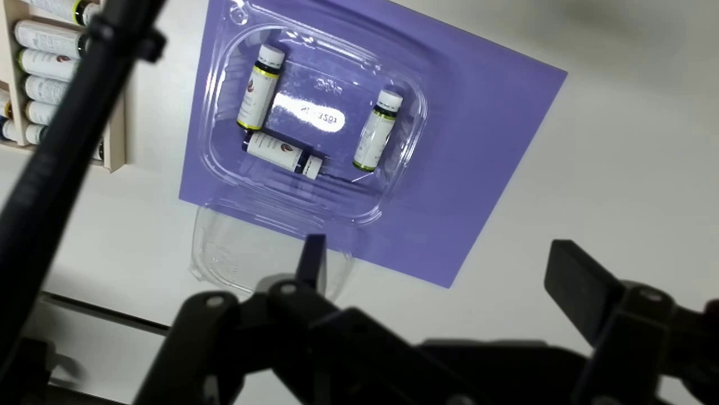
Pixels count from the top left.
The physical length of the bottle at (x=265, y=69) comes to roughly 0.079 m.
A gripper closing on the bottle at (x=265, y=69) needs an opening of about 0.025 m.
